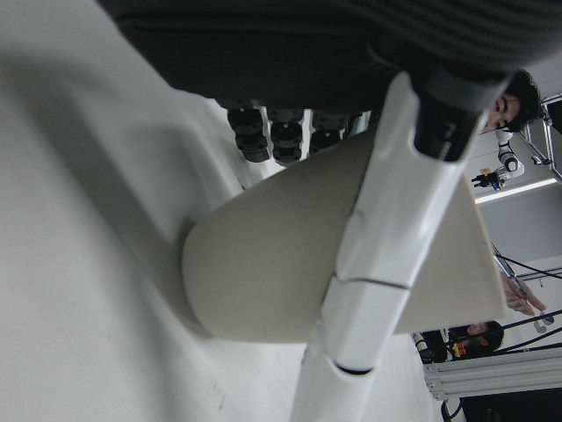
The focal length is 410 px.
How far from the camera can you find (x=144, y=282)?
5.72 inches

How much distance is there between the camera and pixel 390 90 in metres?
0.077

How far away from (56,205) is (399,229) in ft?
0.324

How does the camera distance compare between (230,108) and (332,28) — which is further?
(230,108)

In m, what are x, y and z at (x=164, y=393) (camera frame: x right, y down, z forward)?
(-0.041, 0.064, 0.140)

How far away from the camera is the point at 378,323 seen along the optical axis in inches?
3.51

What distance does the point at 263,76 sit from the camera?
0.087 metres

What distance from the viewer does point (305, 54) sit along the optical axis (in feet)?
0.256

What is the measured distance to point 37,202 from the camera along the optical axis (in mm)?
114

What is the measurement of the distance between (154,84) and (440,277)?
14.7cm

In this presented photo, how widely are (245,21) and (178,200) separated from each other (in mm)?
117

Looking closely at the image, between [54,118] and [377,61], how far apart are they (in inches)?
4.05

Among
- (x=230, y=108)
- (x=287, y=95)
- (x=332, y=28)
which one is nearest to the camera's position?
(x=332, y=28)

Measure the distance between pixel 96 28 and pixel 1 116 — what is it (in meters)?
0.065

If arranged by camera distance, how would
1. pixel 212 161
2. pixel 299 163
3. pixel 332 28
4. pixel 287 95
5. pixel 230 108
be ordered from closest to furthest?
pixel 332 28 → pixel 287 95 → pixel 299 163 → pixel 230 108 → pixel 212 161

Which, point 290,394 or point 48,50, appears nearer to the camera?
point 48,50

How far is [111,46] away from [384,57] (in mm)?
130

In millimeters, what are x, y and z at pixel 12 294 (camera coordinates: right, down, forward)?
(-68, 21, 101)

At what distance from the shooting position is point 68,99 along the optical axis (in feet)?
0.442

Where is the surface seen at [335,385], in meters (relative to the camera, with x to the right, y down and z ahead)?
(0.013, 0.042, 0.098)

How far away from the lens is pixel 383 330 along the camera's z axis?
0.090 metres

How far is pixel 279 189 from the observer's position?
126 millimetres
